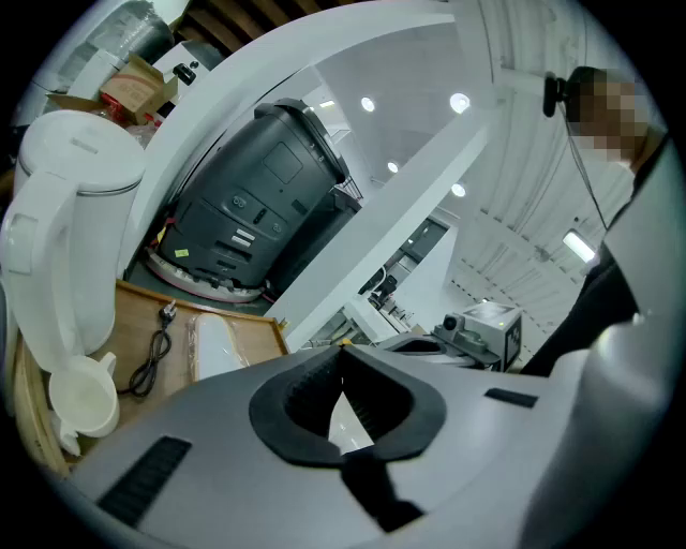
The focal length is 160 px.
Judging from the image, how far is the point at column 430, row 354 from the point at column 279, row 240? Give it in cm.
85.4
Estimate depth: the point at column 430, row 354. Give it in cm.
15.0
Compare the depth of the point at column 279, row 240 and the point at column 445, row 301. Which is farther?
point at column 445, row 301
